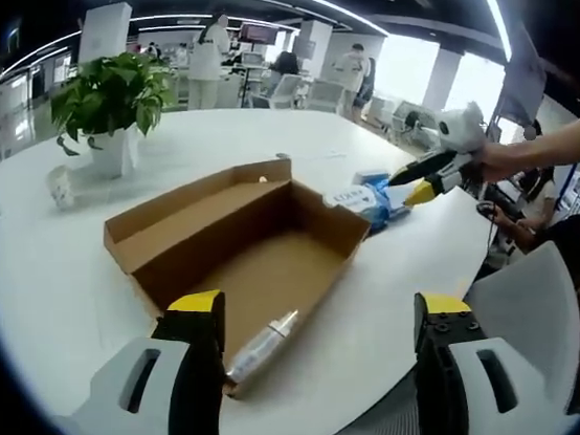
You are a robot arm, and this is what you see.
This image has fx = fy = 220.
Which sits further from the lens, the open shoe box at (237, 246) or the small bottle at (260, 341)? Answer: The open shoe box.
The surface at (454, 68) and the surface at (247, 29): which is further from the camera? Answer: The surface at (454, 68).
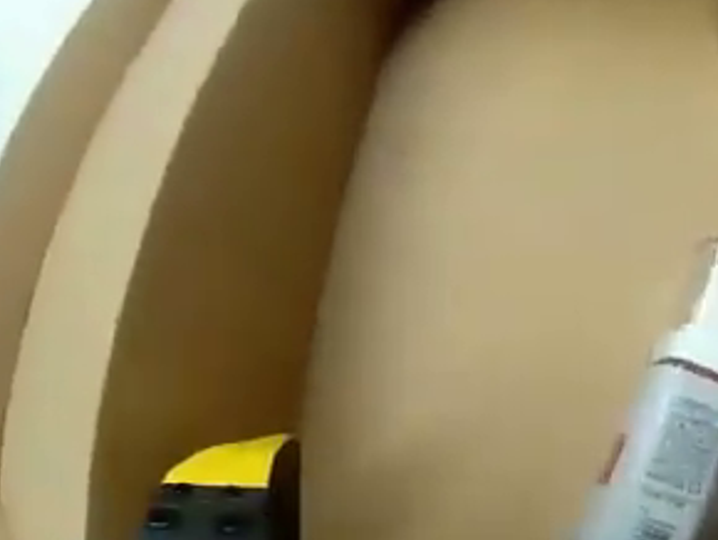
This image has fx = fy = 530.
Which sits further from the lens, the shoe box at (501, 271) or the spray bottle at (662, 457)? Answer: The shoe box.
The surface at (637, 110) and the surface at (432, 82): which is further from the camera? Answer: The surface at (432, 82).
